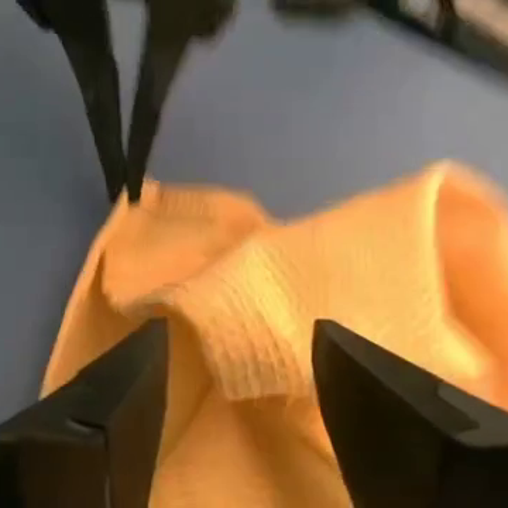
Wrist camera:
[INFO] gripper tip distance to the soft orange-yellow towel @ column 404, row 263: 79 millimetres.
